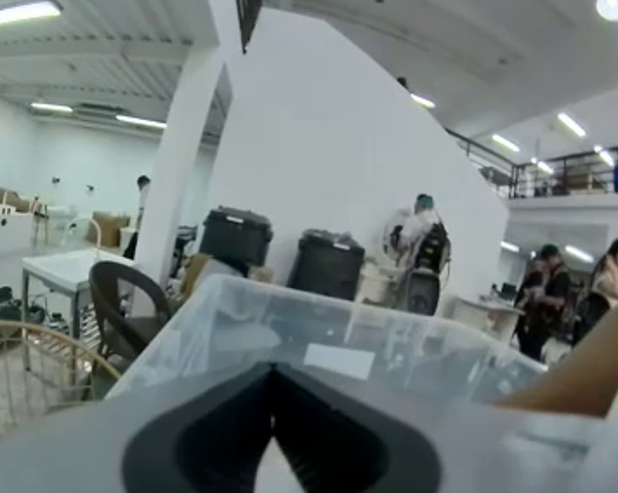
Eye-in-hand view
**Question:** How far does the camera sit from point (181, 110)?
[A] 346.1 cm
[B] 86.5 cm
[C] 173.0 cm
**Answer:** [C] 173.0 cm

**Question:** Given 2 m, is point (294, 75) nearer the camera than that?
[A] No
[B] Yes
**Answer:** [A] No

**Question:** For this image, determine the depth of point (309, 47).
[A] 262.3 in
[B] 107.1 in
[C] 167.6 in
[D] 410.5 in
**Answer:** [B] 107.1 in

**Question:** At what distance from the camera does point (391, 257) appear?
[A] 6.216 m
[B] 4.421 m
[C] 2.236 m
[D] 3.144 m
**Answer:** [D] 3.144 m

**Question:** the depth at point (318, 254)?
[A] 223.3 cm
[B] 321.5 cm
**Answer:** [A] 223.3 cm

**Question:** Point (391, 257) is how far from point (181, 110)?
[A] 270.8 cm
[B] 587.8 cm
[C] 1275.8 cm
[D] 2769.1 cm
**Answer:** [A] 270.8 cm

